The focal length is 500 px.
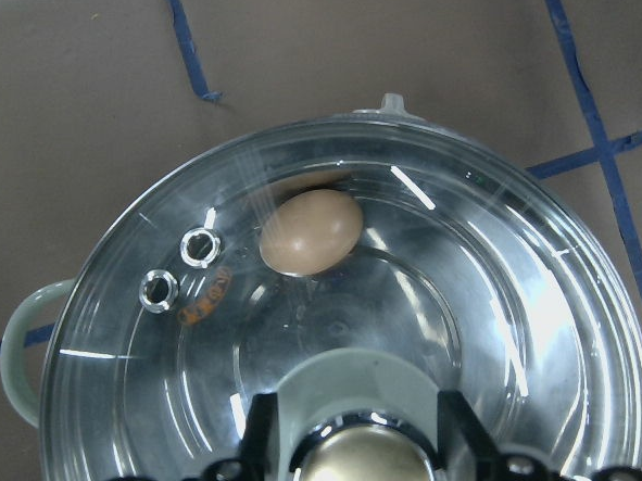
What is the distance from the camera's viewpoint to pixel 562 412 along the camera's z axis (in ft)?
0.752

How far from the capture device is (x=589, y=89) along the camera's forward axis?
1.084 ft

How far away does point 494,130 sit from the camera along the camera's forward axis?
1.088 feet

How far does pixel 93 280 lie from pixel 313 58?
206mm

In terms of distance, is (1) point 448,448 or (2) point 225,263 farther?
(2) point 225,263

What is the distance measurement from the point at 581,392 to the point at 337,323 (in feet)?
0.419

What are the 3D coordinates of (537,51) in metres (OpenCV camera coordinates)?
(0.143, -0.125, 0.330)

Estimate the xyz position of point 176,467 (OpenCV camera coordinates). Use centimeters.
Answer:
(-6.9, 10.8, 23.9)

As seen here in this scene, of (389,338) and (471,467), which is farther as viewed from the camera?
(389,338)

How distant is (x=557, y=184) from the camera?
331 mm

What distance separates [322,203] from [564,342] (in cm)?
12.8

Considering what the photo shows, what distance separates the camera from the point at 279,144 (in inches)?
8.31

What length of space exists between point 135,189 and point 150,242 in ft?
0.430

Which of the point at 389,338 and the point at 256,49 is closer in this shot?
the point at 389,338

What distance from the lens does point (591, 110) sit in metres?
0.331

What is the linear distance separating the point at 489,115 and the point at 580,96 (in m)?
0.062

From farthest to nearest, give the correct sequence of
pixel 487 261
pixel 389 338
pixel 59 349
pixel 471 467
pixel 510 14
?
pixel 510 14
pixel 389 338
pixel 487 261
pixel 59 349
pixel 471 467

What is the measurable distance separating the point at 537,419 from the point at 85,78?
340mm

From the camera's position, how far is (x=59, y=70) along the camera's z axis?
33.5 centimetres

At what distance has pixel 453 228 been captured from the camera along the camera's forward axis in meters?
0.246

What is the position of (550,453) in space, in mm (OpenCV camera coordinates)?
(107, 100, 235)

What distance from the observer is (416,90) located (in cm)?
33.2

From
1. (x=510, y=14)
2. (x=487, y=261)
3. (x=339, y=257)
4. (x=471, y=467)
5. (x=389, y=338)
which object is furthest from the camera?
(x=510, y=14)
